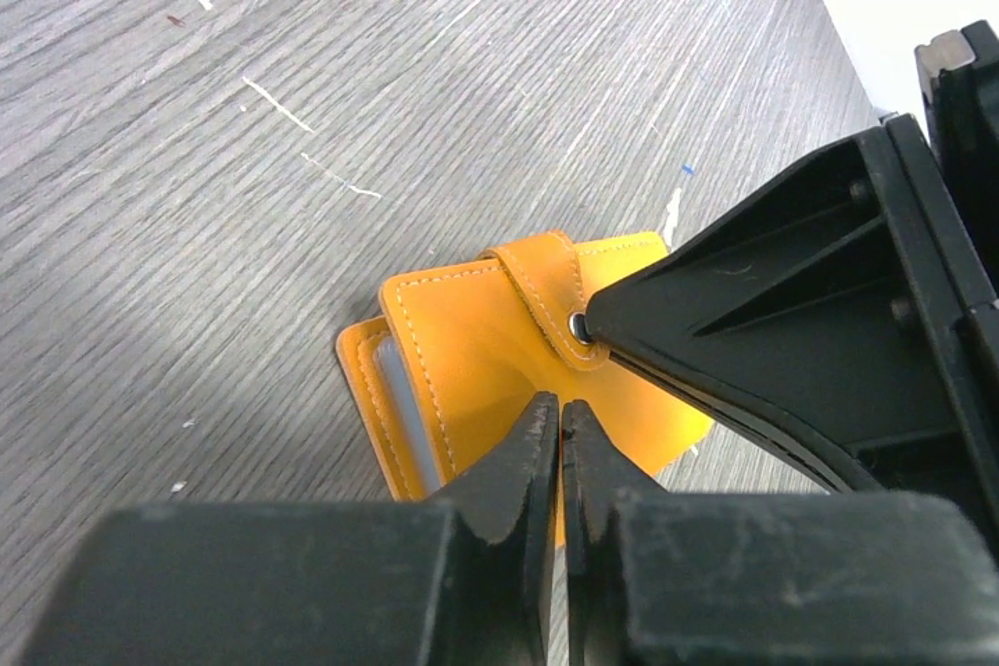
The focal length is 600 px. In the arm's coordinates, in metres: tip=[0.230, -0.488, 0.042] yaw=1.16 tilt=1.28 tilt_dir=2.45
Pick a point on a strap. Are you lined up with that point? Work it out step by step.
Strap: pixel (540, 260)
Going straight down, the gripper lands at: (557, 408)
Offset right in the image ≈ -0.005 m
Offset up in the image ≈ 0.039 m
Image right, in the arm's axes = (cos(yaw), sin(yaw)) = (cos(1.16), sin(1.16)) = (0.399, 0.917)
Image up, in the arm's axes = (-sin(yaw), cos(yaw)) = (-0.917, 0.399)
Move = offset right × image right + offset up × image up = -0.005 × (0.399, 0.917) + 0.039 × (-0.917, 0.399) = (-0.038, 0.011) m
Goal = tip + move = (0.230, -0.488) + (-0.038, 0.011) = (0.192, -0.477) m
Length of the move = √((-0.038)² + 0.011²) = 0.040 m
Lined up (within 0.02 m)? 0.040 ≥ 0.02, so no
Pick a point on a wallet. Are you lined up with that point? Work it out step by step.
Wallet: pixel (471, 346)
Going straight down, the gripper lands at: (557, 408)
Offset right in the image ≈ -0.023 m
Offset up in the image ≈ 0.013 m
Image right, in the arm's axes = (cos(yaw), sin(yaw)) = (cos(1.16), sin(1.16)) = (0.399, 0.917)
Image up, in the arm's axes = (-sin(yaw), cos(yaw)) = (-0.917, 0.399)
Move = offset right × image right + offset up × image up = -0.023 × (0.399, 0.917) + 0.013 × (-0.917, 0.399) = (-0.021, -0.016) m
Goal = tip + move = (0.230, -0.488) + (-0.021, -0.016) = (0.209, -0.504) m
Length of the move = √((-0.021)² + (-0.016)²) = 0.026 m
Lined up (within 0.02 m)? 0.026 ≥ 0.02, so no
